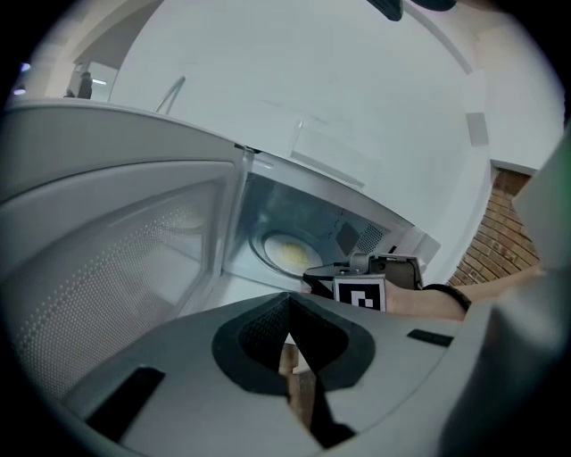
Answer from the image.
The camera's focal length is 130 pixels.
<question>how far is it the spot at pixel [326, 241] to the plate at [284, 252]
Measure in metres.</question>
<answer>0.200</answer>
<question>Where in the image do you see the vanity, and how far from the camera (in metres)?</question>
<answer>no vanity in this image</answer>
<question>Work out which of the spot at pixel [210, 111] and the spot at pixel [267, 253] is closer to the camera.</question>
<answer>spot at pixel [267, 253]</answer>
